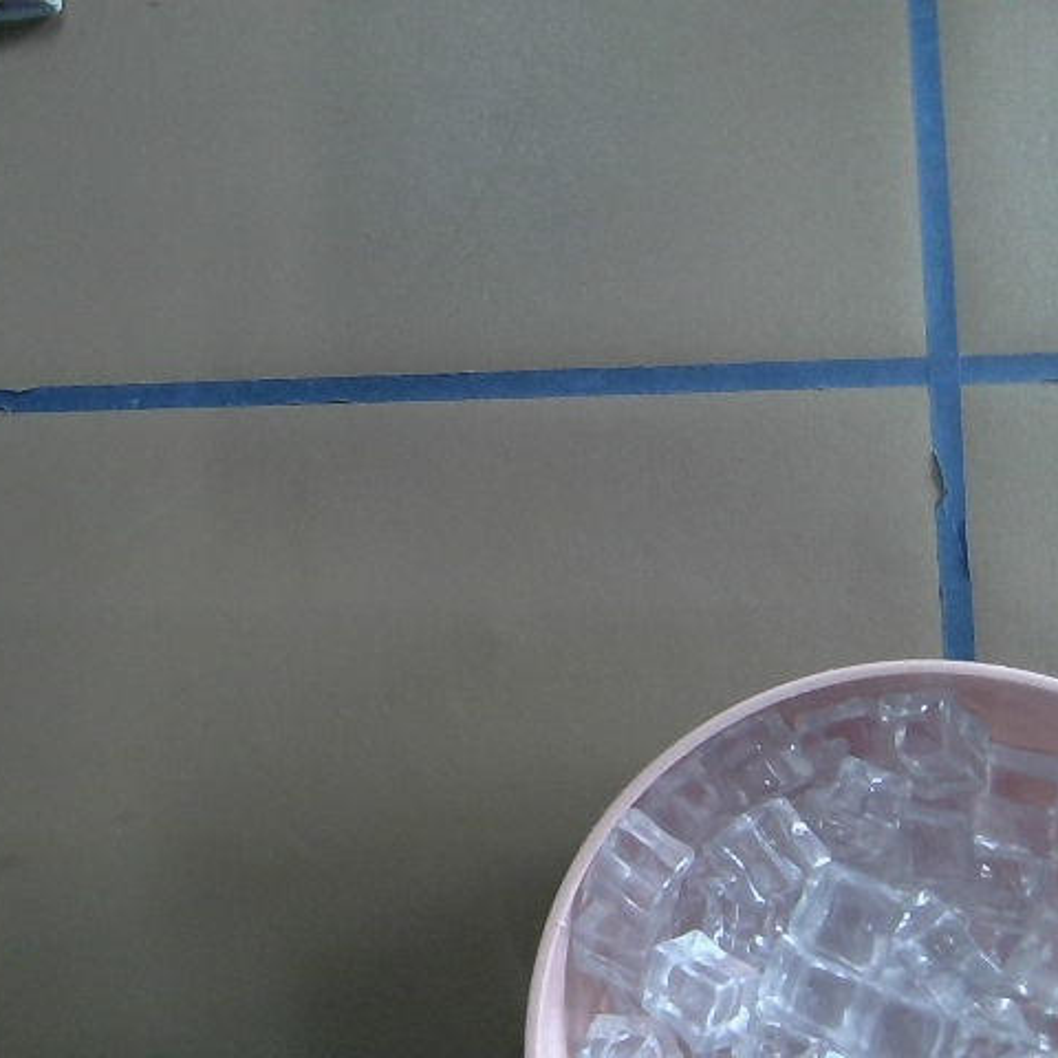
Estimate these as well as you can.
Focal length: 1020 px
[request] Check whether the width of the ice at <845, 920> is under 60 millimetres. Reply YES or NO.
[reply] YES
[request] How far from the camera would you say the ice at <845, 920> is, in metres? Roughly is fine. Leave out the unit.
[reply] 0.28
